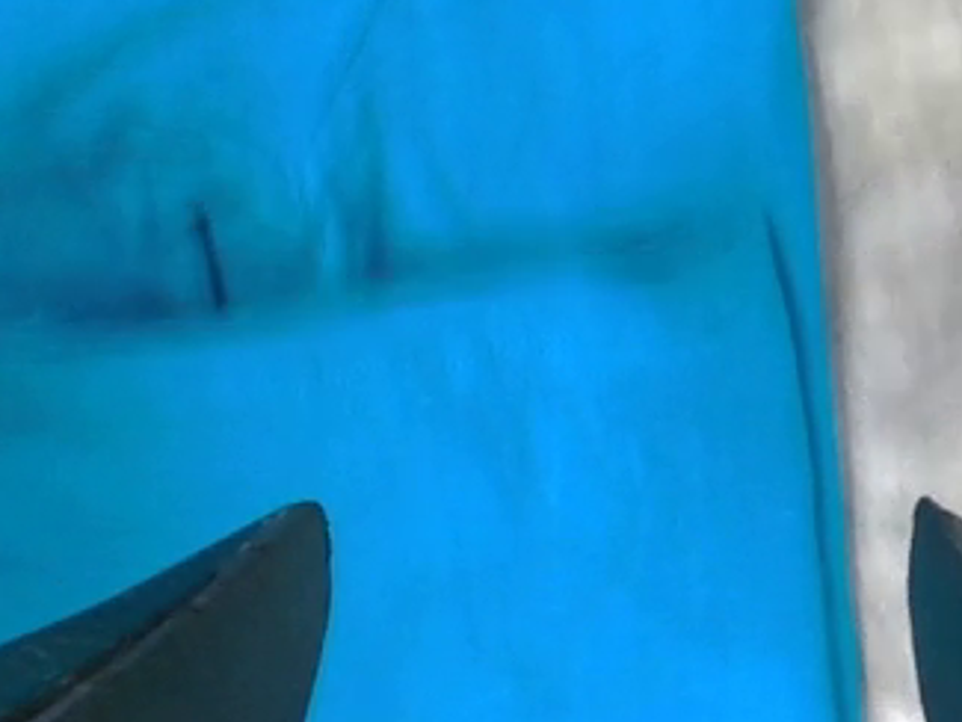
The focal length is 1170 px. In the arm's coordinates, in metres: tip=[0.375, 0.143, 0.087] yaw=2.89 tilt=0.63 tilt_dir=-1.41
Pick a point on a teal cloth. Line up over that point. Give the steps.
Teal cloth: at (264, 78)
Spot straight below the gripper: (729, 387)
Gap right in the picture ≈ -0.087 m
Gap up in the picture ≈ 0.053 m
Picture right, in the arm's axes = (cos(yaw), sin(yaw)) = (cos(2.89), sin(2.89)) = (-0.969, 0.249)
Picture up, in the arm's axes = (-sin(yaw), cos(yaw)) = (-0.249, -0.969)
Move = gap right × picture right + gap up × picture up = -0.087 × (-0.969, 0.249) + 0.053 × (-0.249, -0.969) = (0.071, -0.073) m
New position = tip + move = (0.375, 0.143) + (0.071, -0.073) = (0.446, 0.070) m
Distance to move = √(0.071² + (-0.073)²) = 0.102 m
Lined up before moving (within 0.02 m)? 0.102 ≥ 0.02, so no
